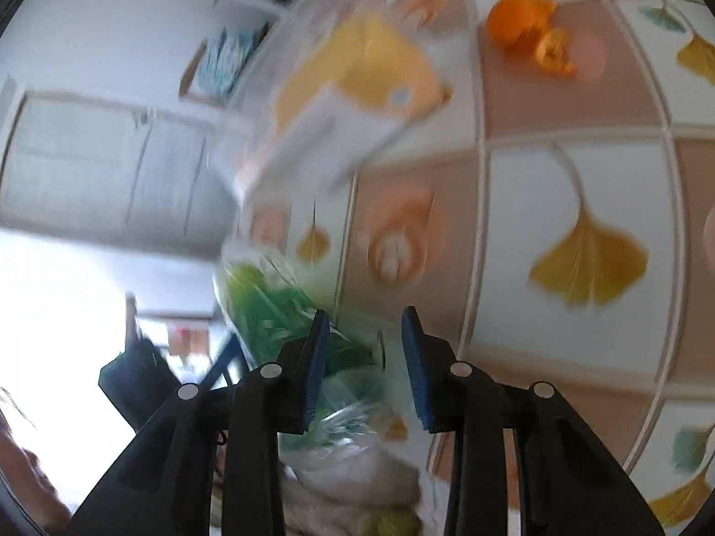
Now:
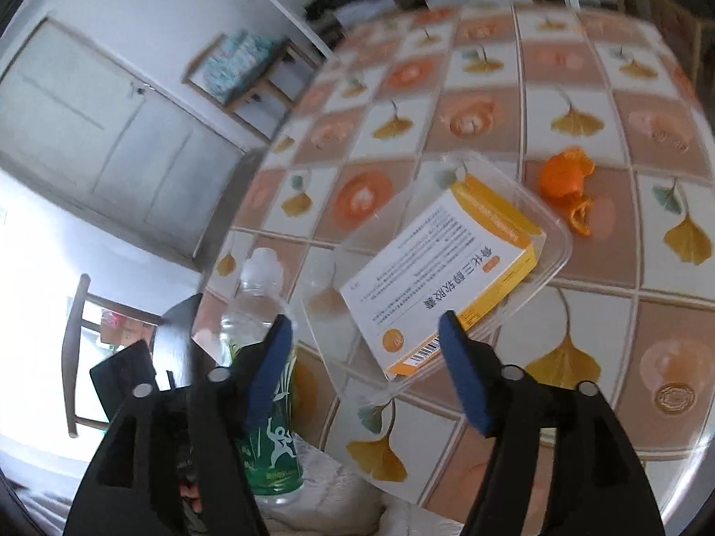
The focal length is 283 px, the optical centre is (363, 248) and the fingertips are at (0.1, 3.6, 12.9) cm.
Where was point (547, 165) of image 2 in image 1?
[492, 15]
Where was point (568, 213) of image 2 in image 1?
[534, 55]
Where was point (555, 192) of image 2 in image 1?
[509, 38]
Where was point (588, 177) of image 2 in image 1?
[553, 16]
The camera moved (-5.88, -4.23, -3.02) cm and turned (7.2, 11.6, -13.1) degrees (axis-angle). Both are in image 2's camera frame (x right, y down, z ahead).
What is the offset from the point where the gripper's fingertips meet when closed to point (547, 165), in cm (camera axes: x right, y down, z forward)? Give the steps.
In image 1: (492, 15)
Lens distortion: too large to triangulate
Estimated depth ~ 16.7 cm
Right of the camera ~ 13.3 cm
Down from the camera ~ -6.0 cm
Offset = (right, down, depth) - fingertips = (13.3, -6.0, 16.7) - (0.1, 3.6, 12.9) = (13.2, -9.6, 3.8) cm
If I closed now, would that point be between the fingertips? no
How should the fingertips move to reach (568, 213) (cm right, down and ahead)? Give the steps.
In image 1: (534, 55)
Lens distortion: large, but it has little effect on this depth
Corrected for the turn = (534, 55) rotated by (-7.2, -11.6, 13.1) degrees = (484, 149)
Shift in x = 484 - 568 = -84 px
Pixels from centre = 484 - 363 = 121 px
Depth = (focal length * move right - pixels from centre * move ahead) / shift = (283 * (-5.88) - 121 * (-3.02)) / (-84) = (-1664.04 - (-365.42)) / (-84) = -1298.62 / (-84) = 15.5 cm
Right of the camera ~ 14.0 cm
Down from the camera ~ -2.4 cm
Offset = (right, down, depth) - fingertips = (14.0, -2.4, 15.5) - (0.1, 3.6, 12.9) = (13.9, -6.0, 2.6) cm
If I closed now, would that point be between the fingertips? no
